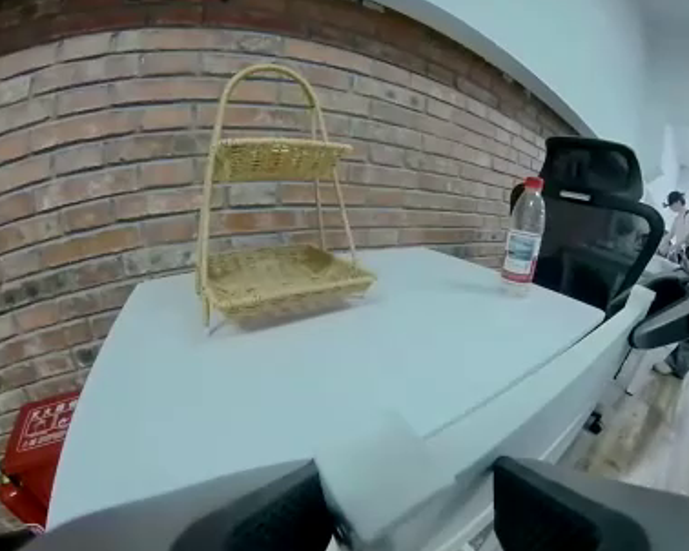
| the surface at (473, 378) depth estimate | 0.245 m |
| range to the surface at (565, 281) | 0.738 m |
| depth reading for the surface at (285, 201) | 0.692 m |
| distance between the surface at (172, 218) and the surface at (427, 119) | 0.737 m |
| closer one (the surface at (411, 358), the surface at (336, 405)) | the surface at (336, 405) |
